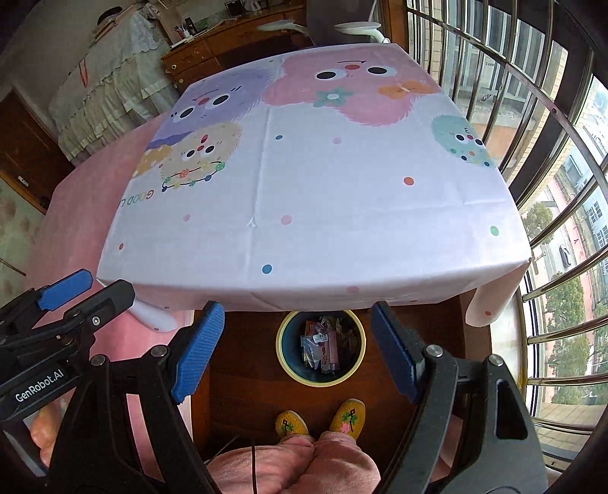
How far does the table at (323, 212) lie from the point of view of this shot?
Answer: The table at (323, 212) sits about 0.256 m away.
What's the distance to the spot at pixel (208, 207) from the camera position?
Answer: 0.302 m from the camera.
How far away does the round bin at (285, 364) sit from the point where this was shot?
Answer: About 0.566 m from the camera.
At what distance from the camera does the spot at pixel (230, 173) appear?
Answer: That's 0.321 m.
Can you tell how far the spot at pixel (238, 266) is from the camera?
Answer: Around 0.251 m.
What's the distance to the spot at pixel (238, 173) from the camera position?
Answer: Approximately 0.317 m.
